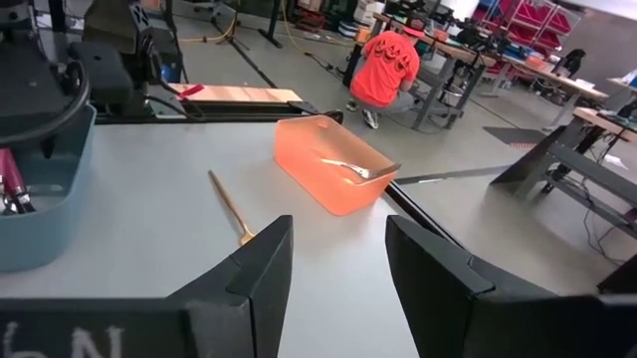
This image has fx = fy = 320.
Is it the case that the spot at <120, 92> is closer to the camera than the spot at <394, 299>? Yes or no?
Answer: yes
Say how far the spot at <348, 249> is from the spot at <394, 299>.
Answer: 3.4 in
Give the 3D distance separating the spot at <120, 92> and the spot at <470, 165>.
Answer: 121.3 in
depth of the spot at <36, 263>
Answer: 11.0 in
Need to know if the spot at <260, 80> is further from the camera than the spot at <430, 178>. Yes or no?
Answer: yes
